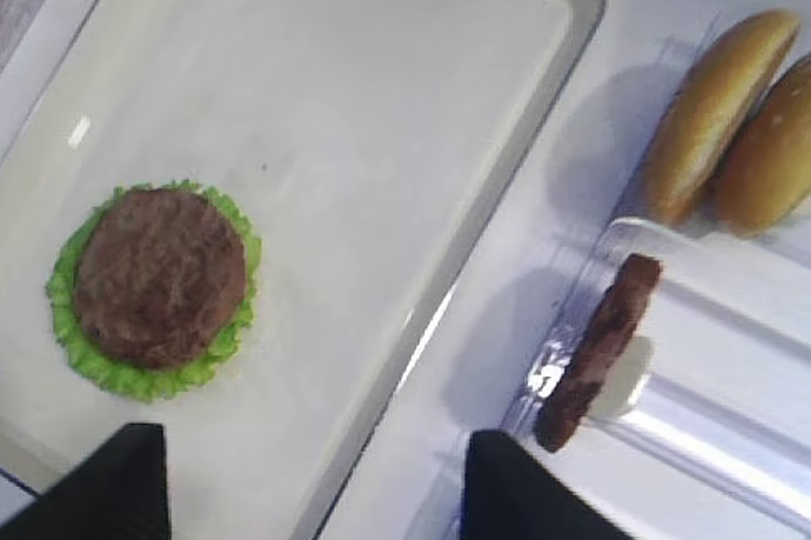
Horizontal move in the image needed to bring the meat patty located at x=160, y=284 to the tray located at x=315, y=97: right.
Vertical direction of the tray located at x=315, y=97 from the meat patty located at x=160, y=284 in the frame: up
